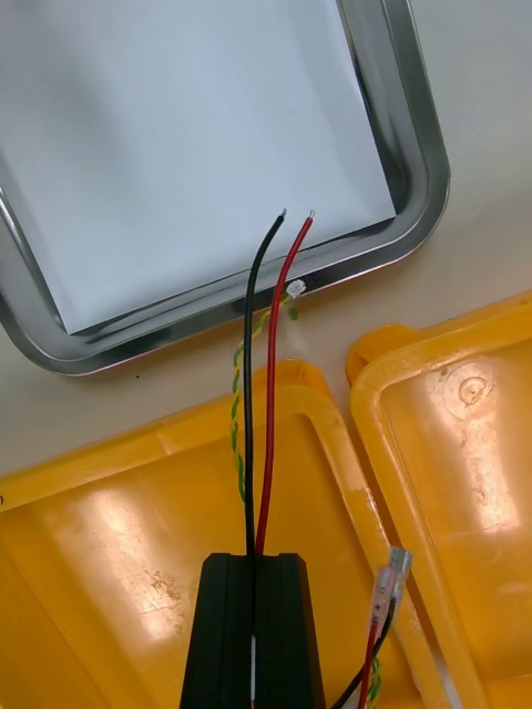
please estimate depth for the yellow bin at [100, 532]
Answer in mm.
Answer: 330
Length of the straight line joining the surface at [205, 182] and the yellow bin at [100, 532] (mm)?
Answer: 263
How far does the surface at [156, 589] sit from the surface at [32, 410] (mm)?
Answer: 171
Along the camera's viewing axis, how much farther is the surface at [156, 589] than the surface at [437, 153] (mm)?
Answer: 134
Tell me which of the surface at [283, 468] and the surface at [205, 182] is more distant from the lens.
Answer: surface at [283, 468]
Estimate the camera's range to the surface at [420, 604]. Answer in mm.
Answer: 252
Looking at this photo, what's the depth of the surface at [263, 268] (mm)?
Answer: 255
Report the depth value at the surface at [32, 410]. Answer in mm.
Answer: 307
